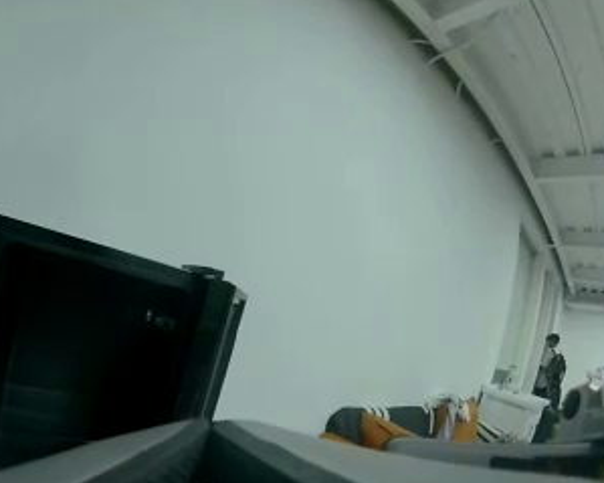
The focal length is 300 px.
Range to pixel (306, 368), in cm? About 114.8 centimetres.
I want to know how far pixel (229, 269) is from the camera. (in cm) About 94.5 centimetres.
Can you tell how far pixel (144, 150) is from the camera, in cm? About 77.9 centimetres.
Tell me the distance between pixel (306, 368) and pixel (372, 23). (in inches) About 67.0 inches.
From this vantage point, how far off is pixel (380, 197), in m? About 1.429 metres.
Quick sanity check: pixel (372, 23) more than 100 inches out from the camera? No.
